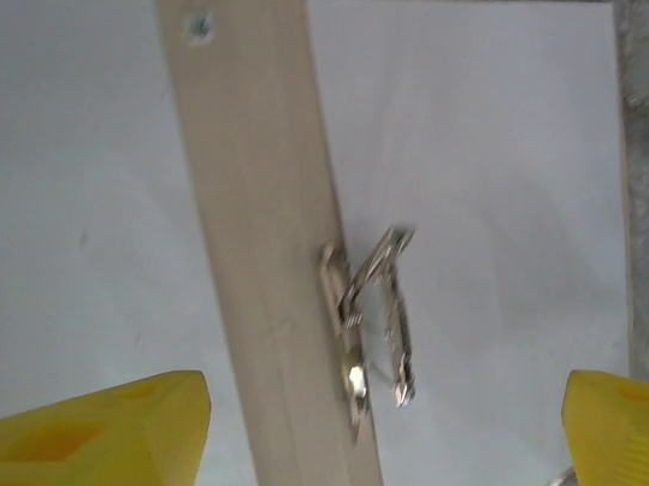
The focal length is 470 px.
Operator here: in the gripper camera, should I jog up or down to aim at the plain white rectangular paper sheet near (471,113)?
Answer: up
The metal clip near (342,288): left or right of the hand?
Answer: left
What's the distance from my viewpoint to the metal clip near (342,288)?
Answer: 215 millimetres
